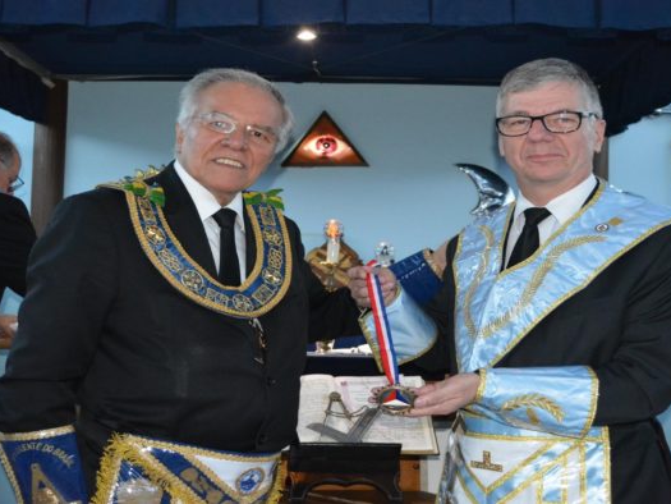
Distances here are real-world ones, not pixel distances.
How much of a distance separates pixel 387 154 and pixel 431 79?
52 centimetres

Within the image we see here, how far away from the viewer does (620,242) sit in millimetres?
1842

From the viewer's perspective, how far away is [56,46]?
15.5ft

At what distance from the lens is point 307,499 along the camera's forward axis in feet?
10.2

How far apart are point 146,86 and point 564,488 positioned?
4315mm

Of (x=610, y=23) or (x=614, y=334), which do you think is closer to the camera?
(x=614, y=334)

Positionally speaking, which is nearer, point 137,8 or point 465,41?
point 137,8

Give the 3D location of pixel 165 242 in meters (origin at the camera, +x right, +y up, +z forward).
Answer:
(-0.35, 0.02, 1.86)

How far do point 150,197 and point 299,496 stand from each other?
1535mm

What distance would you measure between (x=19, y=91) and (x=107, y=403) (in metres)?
3.34

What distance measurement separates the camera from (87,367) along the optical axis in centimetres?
182

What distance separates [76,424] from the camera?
183 cm

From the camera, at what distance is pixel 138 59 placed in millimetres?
5026

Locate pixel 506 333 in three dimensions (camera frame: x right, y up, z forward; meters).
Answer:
(0.36, -0.17, 1.85)

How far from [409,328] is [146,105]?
3.77m

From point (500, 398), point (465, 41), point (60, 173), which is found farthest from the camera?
point (60, 173)

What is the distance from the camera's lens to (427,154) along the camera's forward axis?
17.9ft

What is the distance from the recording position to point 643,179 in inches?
216

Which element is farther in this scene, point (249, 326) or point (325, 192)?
point (325, 192)

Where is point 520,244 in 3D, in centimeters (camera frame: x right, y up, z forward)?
(42, 2, 201)

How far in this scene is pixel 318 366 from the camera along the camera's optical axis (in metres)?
3.73

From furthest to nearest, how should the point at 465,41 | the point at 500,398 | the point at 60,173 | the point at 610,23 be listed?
the point at 60,173
the point at 465,41
the point at 610,23
the point at 500,398

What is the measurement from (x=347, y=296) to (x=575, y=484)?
32.4 inches
